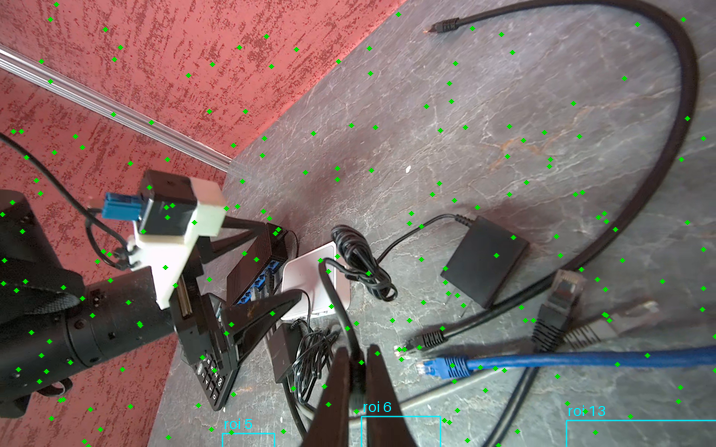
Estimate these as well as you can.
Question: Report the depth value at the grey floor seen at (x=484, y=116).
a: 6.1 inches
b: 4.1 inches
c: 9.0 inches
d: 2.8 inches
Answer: c

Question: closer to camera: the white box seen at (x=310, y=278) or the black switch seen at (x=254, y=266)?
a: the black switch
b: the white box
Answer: b

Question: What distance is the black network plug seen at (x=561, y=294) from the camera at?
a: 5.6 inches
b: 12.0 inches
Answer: a

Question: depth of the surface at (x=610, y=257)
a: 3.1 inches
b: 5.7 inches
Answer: b

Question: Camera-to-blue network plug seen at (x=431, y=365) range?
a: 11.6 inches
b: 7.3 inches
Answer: b

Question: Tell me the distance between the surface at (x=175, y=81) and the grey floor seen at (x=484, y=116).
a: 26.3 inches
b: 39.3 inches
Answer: a

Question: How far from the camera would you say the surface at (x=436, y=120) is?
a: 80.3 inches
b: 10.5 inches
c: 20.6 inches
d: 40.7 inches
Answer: b

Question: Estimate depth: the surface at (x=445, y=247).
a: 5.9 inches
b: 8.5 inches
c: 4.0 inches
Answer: b

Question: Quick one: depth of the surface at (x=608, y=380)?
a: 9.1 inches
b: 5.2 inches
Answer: b

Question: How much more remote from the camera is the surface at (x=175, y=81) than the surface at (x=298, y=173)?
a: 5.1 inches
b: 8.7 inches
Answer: a

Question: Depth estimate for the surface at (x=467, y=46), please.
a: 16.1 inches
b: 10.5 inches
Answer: b

